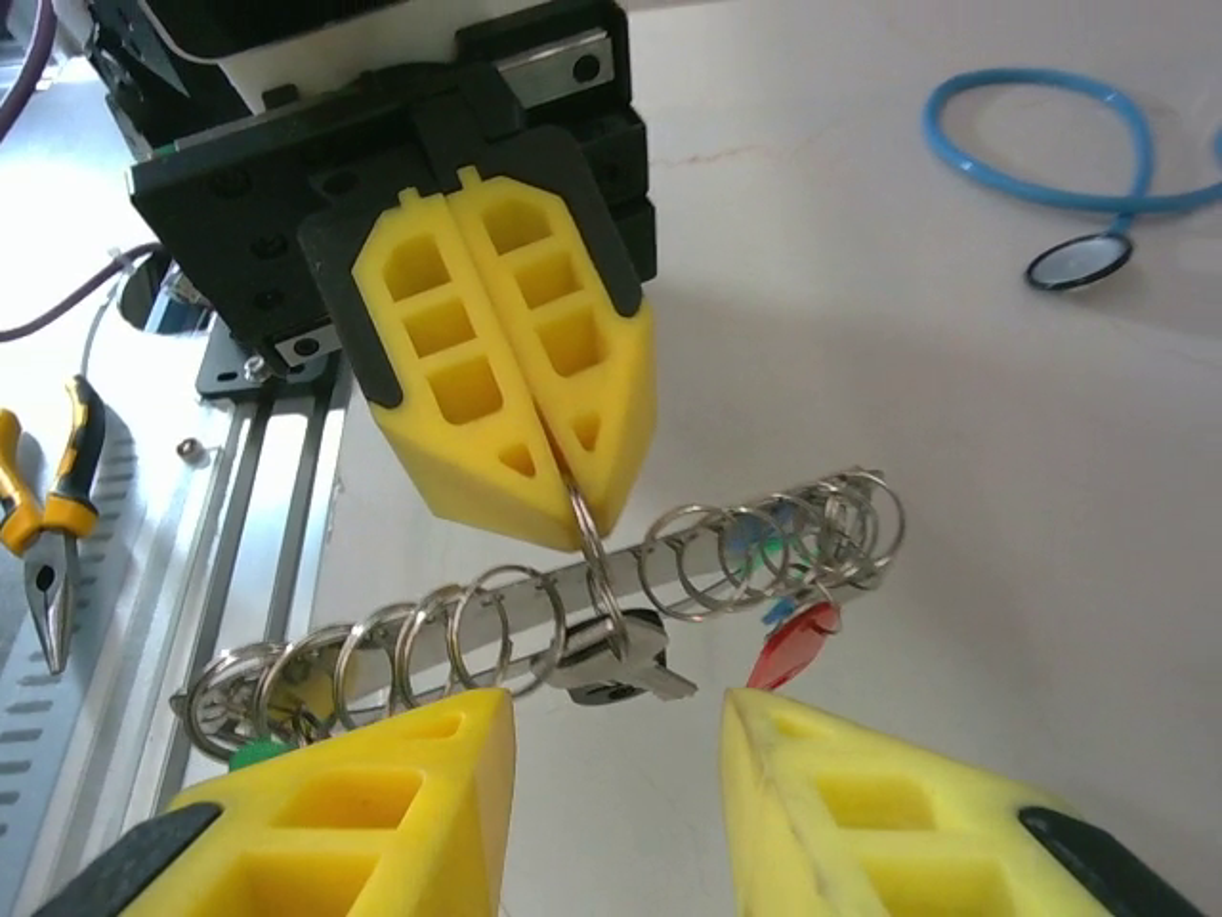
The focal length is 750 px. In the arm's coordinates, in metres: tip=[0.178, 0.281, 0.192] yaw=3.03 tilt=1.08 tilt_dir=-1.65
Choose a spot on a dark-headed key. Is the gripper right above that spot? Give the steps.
Dark-headed key: at (621, 673)
Where the gripper would land: (652, 882)
Error right in the picture ≈ -0.002 m
Error up in the picture ≈ 0.019 m
Picture right, in the arm's axes = (cos(yaw), sin(yaw)) = (cos(3.03), sin(3.03)) = (-0.994, 0.111)
Picture up, in the arm's axes = (-sin(yaw), cos(yaw)) = (-0.111, -0.994)
Move = error right × picture right + error up × picture up = -0.002 × (-0.994, 0.111) + 0.019 × (-0.111, -0.994) = (0.000, -0.019) m
Goal = tip + move = (0.178, 0.281) + (0.000, -0.019) = (0.178, 0.262) m
Length of the move = √(0.000² + (-0.019)²) = 0.019 m
Lined up (within 0.02 m)? 0.019 < 0.02, so yes
